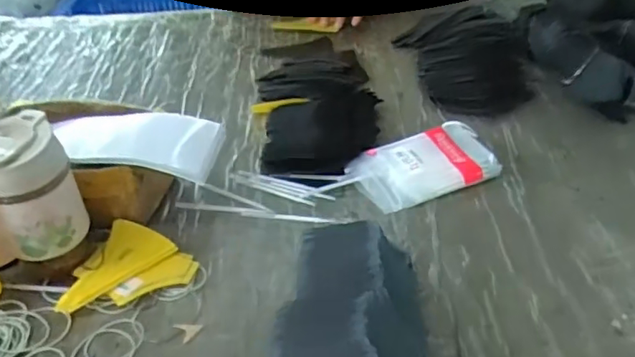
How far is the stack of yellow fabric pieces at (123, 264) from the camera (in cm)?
57.9
